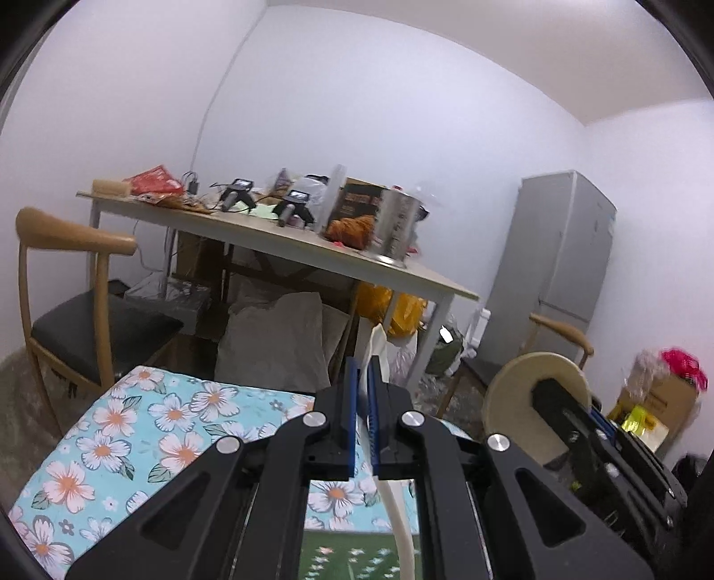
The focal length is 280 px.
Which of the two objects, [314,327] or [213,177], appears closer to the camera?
[314,327]

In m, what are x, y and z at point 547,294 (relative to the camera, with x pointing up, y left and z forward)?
(0.047, -1.135, 1.360)

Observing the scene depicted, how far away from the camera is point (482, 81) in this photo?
1.57 m

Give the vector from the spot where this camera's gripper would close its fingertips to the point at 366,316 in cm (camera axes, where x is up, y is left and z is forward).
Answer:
(-4.6, -5.2, 145.1)

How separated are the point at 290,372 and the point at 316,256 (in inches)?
29.90

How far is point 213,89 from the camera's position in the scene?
147.7cm

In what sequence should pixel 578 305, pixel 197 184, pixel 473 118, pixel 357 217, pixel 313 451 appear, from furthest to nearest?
pixel 473 118 → pixel 578 305 → pixel 197 184 → pixel 357 217 → pixel 313 451

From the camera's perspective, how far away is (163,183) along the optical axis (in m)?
0.72

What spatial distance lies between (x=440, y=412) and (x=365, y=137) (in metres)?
1.78

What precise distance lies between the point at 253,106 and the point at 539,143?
235.6 centimetres

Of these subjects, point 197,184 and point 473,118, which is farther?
point 473,118

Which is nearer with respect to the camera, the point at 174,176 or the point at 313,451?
the point at 313,451

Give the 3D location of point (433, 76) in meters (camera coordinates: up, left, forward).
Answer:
(1.781, -0.603, 1.562)

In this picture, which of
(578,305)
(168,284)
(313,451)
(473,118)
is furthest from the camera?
(473,118)

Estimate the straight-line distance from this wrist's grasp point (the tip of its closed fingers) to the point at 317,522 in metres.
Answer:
0.21

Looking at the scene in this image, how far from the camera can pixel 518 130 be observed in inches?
65.64

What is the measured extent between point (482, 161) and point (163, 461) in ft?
7.52

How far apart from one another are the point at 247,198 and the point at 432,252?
1337mm

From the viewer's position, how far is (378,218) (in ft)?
2.01

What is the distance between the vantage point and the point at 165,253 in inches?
42.76

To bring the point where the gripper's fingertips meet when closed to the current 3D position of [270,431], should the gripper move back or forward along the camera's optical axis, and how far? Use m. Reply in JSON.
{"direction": "forward", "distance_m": 0.189}

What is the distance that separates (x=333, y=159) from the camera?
1723mm

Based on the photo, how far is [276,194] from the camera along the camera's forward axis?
141.6 cm

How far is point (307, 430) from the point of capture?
0.236 ft

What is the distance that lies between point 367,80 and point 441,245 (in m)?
1.40

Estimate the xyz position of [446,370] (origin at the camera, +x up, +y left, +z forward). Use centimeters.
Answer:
(-48.7, -63.7, 186.1)

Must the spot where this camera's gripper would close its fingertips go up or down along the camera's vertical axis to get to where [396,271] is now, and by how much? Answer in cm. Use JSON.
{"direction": "up", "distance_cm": 10.1}
